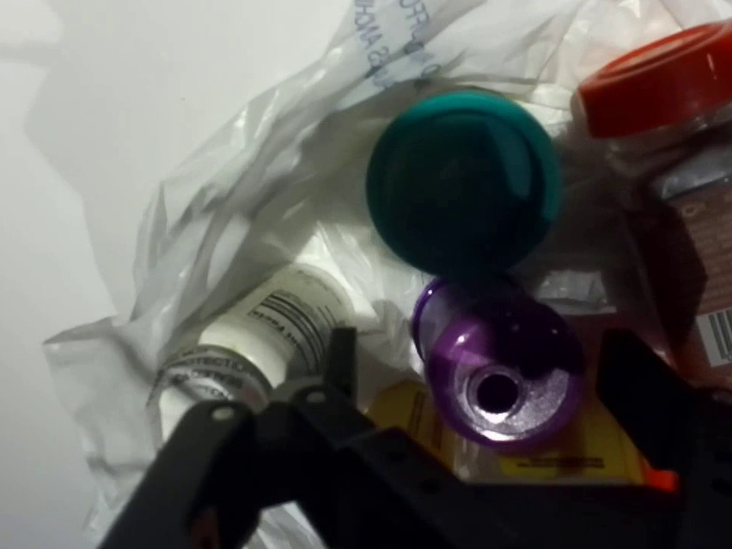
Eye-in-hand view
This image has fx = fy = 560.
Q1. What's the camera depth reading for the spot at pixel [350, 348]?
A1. 14.4 centimetres

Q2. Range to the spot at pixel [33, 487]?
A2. 33.9 centimetres

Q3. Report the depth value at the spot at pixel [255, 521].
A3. 11.6 centimetres

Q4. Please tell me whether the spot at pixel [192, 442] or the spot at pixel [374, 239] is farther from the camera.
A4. The spot at pixel [374, 239]

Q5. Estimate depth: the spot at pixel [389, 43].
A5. 14.1 centimetres

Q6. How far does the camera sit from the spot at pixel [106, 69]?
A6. 21.9 centimetres

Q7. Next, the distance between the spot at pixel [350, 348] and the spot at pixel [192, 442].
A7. 5.1 centimetres

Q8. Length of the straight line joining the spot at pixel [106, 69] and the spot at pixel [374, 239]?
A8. 12.3 centimetres

